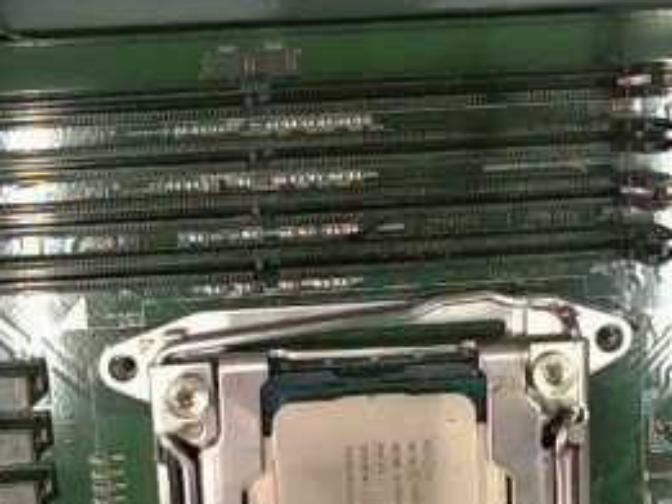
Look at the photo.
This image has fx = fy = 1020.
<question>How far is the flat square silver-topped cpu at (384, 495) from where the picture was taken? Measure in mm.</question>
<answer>197 millimetres.</answer>
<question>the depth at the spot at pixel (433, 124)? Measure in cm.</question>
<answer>19.3 centimetres.</answer>
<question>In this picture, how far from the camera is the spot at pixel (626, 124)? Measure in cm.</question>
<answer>19.3 centimetres.</answer>
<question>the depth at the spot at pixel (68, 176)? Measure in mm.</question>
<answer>193 millimetres.</answer>
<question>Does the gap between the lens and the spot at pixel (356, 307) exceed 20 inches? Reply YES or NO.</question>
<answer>NO.</answer>
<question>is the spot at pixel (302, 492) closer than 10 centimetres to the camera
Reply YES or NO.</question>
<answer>NO.</answer>
